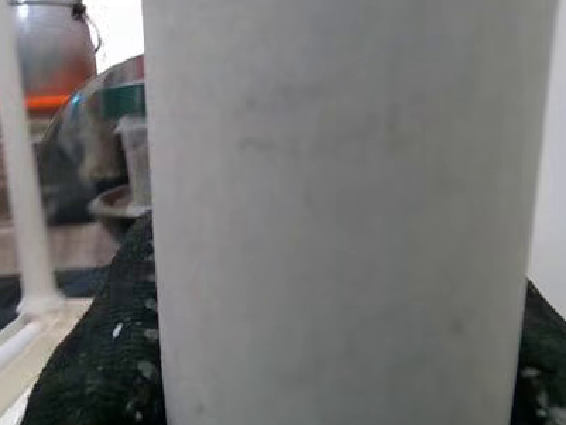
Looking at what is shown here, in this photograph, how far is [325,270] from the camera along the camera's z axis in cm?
5.4

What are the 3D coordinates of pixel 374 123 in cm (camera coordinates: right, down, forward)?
(0.9, -0.8, 5.4)

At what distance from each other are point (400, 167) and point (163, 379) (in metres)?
0.033

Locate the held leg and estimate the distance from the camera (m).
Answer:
(352, 177), 0.055 m

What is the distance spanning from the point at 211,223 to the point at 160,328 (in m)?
0.014

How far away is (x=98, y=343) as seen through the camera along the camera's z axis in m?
0.062

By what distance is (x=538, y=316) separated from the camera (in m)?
0.072

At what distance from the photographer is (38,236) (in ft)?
2.242

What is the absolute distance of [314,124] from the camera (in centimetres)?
5.4

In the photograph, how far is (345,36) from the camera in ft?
0.171

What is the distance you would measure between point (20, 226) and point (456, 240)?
2.290 ft

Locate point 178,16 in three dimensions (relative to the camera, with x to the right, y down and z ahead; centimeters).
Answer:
(-1.0, -2.0, 5.5)

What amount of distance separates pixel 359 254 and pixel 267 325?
0.011m

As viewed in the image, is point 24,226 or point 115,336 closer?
point 115,336

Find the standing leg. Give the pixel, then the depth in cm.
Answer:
(17, 151), 65.7 cm

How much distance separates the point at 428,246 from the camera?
57 millimetres

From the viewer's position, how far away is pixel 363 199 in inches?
2.16

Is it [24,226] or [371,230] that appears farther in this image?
[24,226]
